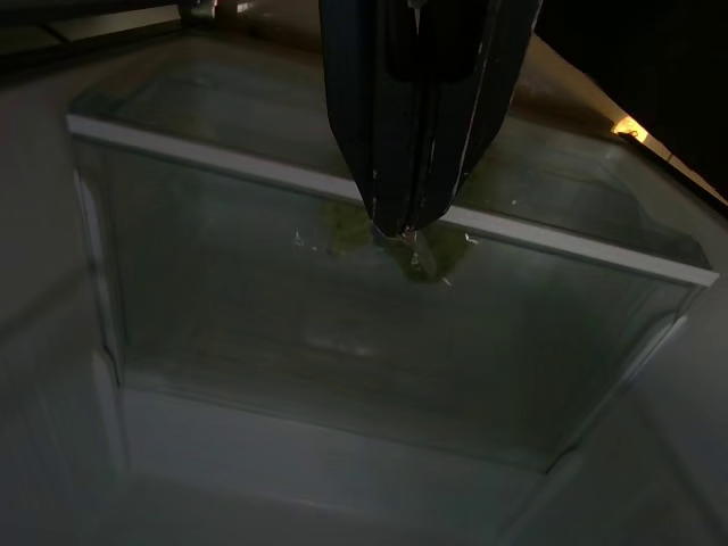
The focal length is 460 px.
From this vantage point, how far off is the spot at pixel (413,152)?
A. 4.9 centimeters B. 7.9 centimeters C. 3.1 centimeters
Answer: B
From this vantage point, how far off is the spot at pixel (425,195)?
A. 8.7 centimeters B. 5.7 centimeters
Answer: A
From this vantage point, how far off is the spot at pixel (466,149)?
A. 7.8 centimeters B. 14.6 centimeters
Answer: A
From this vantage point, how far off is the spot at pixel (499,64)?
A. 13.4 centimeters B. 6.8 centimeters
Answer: B
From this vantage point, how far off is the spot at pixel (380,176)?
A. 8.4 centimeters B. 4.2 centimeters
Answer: A
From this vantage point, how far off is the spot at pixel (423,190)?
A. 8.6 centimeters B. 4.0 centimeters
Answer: A
